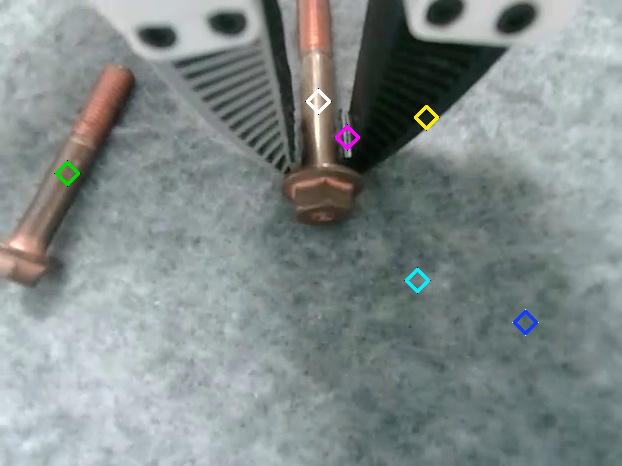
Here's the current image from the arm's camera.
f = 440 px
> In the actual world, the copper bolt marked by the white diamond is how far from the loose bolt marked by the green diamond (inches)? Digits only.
3.3
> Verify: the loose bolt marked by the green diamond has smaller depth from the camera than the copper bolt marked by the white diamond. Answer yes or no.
No
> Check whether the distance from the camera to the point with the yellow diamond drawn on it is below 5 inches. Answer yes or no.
Yes
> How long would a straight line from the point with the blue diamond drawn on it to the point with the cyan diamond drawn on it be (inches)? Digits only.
1.0
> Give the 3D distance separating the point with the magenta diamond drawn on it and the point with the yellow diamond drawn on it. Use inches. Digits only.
0.9
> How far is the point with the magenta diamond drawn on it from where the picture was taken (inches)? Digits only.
4.5
